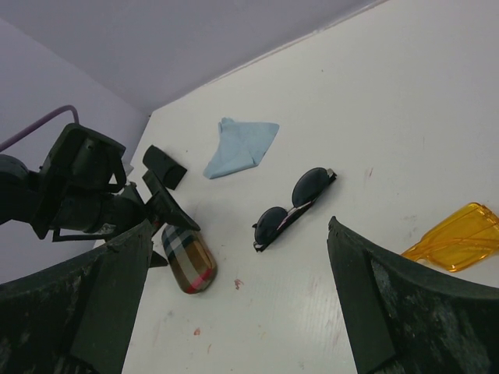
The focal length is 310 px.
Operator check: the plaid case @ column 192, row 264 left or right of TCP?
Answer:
Left
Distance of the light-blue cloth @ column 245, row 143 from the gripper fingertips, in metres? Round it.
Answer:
0.42 m
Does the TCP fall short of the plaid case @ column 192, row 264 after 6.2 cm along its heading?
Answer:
Yes
